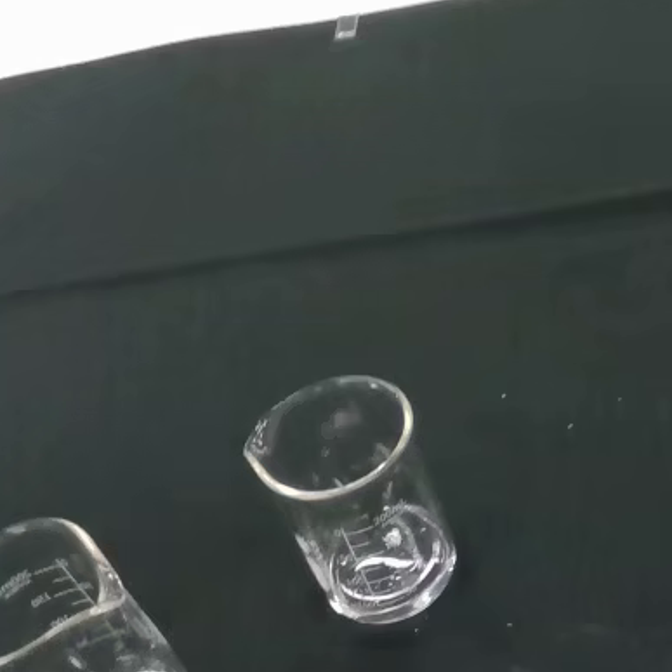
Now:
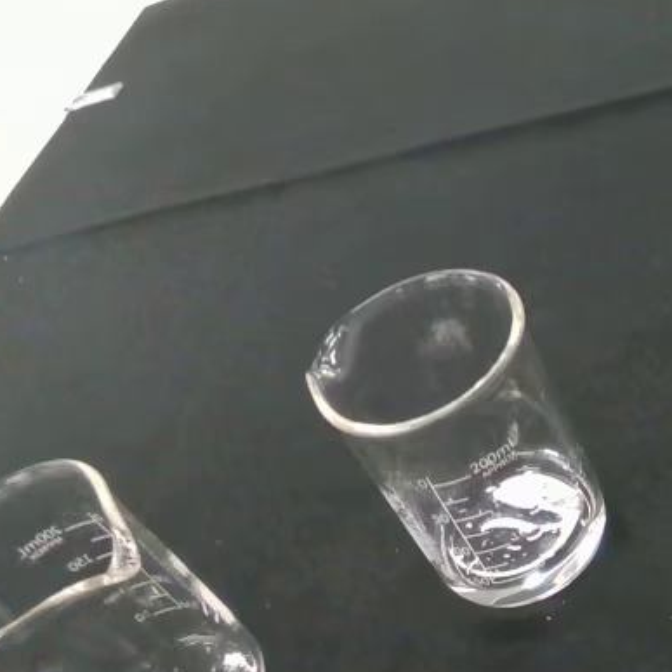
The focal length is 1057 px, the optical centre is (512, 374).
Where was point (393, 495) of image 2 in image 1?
[309, 541]
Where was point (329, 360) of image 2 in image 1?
[258, 441]
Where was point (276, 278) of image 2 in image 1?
[156, 358]
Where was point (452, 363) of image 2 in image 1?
[354, 445]
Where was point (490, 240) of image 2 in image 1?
[347, 334]
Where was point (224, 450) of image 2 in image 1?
[126, 507]
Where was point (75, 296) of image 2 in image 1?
out of view
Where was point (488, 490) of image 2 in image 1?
[383, 537]
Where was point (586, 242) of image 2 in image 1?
[427, 339]
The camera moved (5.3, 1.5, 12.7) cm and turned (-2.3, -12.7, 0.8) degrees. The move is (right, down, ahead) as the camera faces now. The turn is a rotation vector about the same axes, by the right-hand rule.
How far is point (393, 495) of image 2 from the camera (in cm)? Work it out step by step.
Same point in image 1: (309, 541)
Lens distortion: small
Corrected for the turn = (309, 541) rotated by (2.3, 12.7, -0.8) degrees = (548, 496)
Shift in x = 548 − 393 = 155 px
Pixels from centre = 548 − 512 = 36 px
Depth = (focal length × move right − pixels from centre × move ahead) / shift = (1057 × 5.3 − 36 × 12.7) / 155 = (5602.1 − 457.2) / 155 = 5144.9 / 155 = 33.2 cm
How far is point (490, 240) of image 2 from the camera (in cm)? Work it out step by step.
Same point in image 1: (347, 334)
Lens distortion: small
Corrected for the turn = (347, 334) rotated by (2.3, 12.7, -0.8) degrees = (582, 293)
Shift in x = 582 − 490 = 92 px
Pixels from centre = 582 − 512 = 70 px
Depth = (focal length × move right − pixels from centre × move ahead) / shift = (1057 × 5.3 − 70 × 12.7) / 92 = (5602.1 − 889) / 92 = 4713.1 / 92 = 51.2 cm
